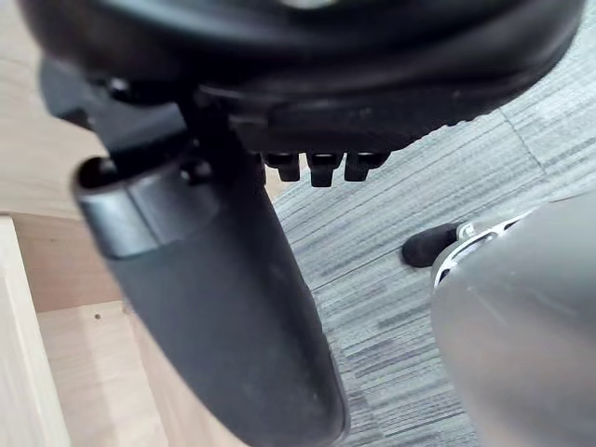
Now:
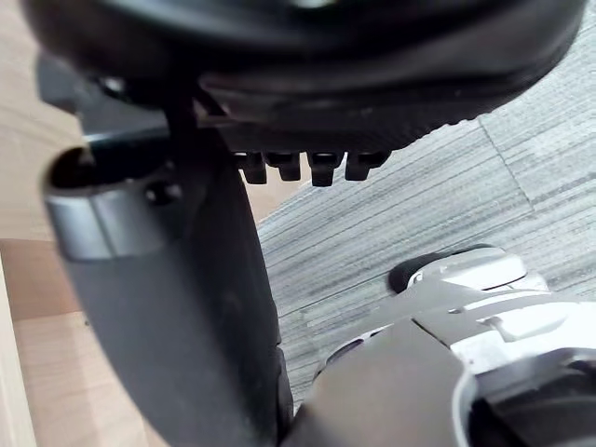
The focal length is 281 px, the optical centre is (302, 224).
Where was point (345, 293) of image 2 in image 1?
[359, 271]
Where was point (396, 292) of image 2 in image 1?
[412, 266]
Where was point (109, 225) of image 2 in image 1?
moved
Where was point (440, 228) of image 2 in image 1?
[451, 199]
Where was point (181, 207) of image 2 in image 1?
on the gripper
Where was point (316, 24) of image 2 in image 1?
on the gripper
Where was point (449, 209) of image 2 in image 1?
[460, 178]
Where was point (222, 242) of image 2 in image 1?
on the gripper
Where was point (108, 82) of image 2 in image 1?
on the gripper
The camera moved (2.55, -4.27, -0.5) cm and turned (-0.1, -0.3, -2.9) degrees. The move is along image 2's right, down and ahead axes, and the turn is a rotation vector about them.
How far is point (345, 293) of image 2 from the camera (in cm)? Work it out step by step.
Same point in image 1: (359, 271)
Lens distortion: small
Without the rotation = (359, 271) rotated by (0.1, 0.3, 2.9) degrees = (358, 273)
Parallax in y = 273 − 293 = -20 px
Pixels from centre = 273 − 224 = 49 px
Depth = (focal length × move down − pixels from centre × move ahead) / parallax = (281 × (-4.27) − 49 × (-0.5)) / (-20) = (-1199.87 − (-24.5)) / (-20) = -1175.37 / (-20) = 58.8 cm
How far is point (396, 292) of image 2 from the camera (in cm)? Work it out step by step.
Same point in image 1: (412, 266)
Lens distortion: small
Without the rotation = (412, 266) rotated by (0.1, 0.3, 2.9) degrees = (411, 271)
Parallax in y = 271 − 292 = -21 px
Pixels from centre = 271 − 224 = 47 px
Depth = (focal length × move down − pixels from centre × move ahead) / parallax = (281 × (-4.27) − 47 × (-0.5)) / (-21) = (-1199.87 − (-23.5)) / (-21) = -1176.37 / (-21) = 56.0 cm
